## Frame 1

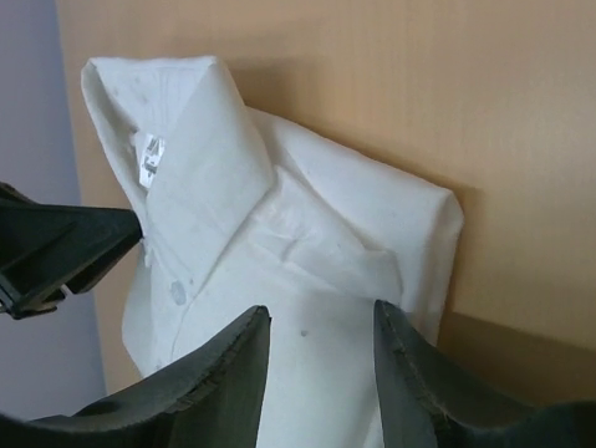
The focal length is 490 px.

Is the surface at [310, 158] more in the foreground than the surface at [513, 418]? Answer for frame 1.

no

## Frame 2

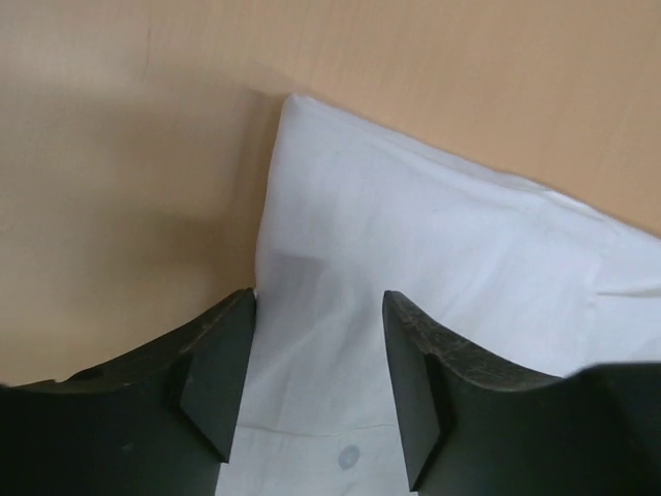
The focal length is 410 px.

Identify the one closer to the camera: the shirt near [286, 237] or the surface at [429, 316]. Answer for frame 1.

surface at [429, 316]

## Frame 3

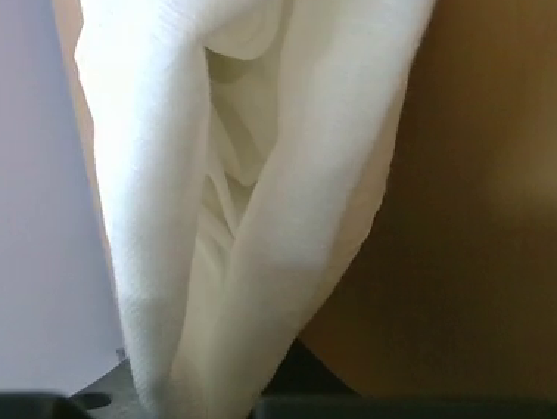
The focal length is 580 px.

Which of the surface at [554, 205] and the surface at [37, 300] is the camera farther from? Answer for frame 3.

surface at [37, 300]

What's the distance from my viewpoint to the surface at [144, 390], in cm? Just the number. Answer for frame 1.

8.5

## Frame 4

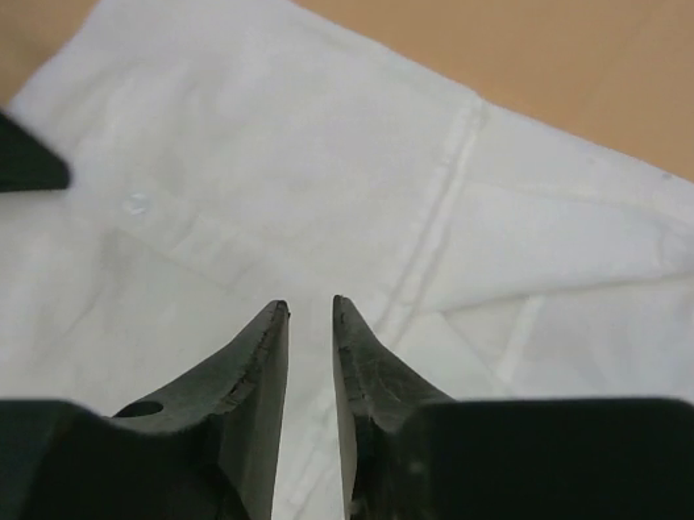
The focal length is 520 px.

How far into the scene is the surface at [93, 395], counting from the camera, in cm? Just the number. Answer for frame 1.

77.9

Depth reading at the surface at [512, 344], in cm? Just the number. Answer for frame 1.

11.1

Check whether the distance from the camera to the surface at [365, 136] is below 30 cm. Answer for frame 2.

yes

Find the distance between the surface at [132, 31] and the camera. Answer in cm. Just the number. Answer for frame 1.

33.6

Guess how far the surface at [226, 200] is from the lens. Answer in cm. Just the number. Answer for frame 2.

16.5

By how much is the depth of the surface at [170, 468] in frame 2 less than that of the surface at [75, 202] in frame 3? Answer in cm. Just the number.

60.2

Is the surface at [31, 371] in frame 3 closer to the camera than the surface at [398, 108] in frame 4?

no

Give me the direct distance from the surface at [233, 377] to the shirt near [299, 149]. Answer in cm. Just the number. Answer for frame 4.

23.5

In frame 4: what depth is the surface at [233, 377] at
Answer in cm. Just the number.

9.0

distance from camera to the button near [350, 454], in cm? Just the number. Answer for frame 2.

20.3

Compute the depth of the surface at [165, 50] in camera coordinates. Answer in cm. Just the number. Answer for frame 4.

32.9

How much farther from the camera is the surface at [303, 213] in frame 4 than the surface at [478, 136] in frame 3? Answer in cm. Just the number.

20.4

